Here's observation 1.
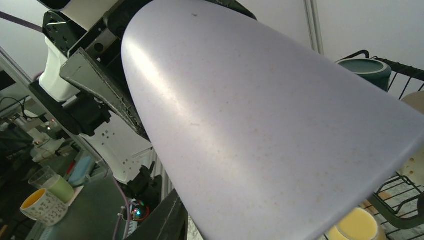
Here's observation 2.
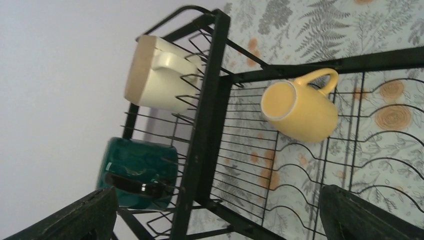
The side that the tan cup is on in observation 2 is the right.
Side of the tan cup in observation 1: left.
